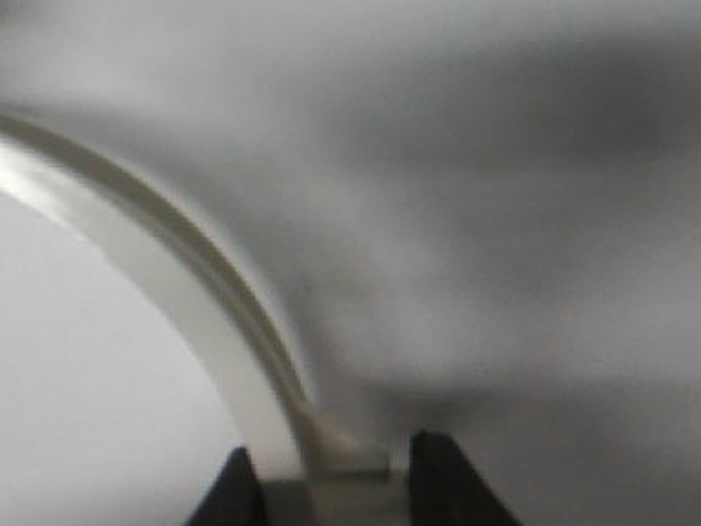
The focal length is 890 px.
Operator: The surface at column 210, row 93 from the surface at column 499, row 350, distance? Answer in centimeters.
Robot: 5.8 cm
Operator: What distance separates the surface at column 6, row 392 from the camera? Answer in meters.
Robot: 0.141 m
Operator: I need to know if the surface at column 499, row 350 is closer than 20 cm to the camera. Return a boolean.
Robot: True
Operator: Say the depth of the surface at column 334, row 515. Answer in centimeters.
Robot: 11.2 cm
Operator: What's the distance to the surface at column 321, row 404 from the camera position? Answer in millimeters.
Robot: 137 mm
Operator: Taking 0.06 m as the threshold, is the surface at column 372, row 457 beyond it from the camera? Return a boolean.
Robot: True
